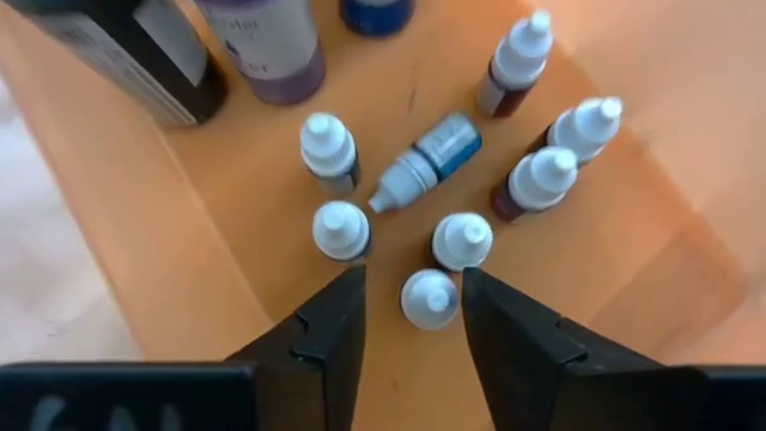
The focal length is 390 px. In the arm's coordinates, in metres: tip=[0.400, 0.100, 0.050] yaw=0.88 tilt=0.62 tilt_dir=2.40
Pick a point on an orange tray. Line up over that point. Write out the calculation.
Orange tray: at (216, 259)
Spot straight below the gripper: (421, 287)
Gap right in the picture ≈ -0.076 m
Gap up in the picture ≈ 0.015 m
Picture right, in the arm's axes = (cos(yaw), sin(yaw)) = (cos(0.88), sin(0.88)) = (0.637, 0.771)
Picture up, in the arm's axes = (-sin(yaw), cos(yaw)) = (-0.771, 0.637)
Move = gap right × picture right + gap up × picture up = -0.076 × (0.637, 0.771) + 0.015 × (-0.771, 0.637) = (-0.060, -0.049) m
Target = tip + move = (0.400, 0.100) + (-0.060, -0.049) = (0.340, 0.051) m
Length of the move = √((-0.060)² + (-0.049)²) = 0.077 m
Lined up to begin with (within 0.02 m)? 0.077 ≥ 0.02, so no
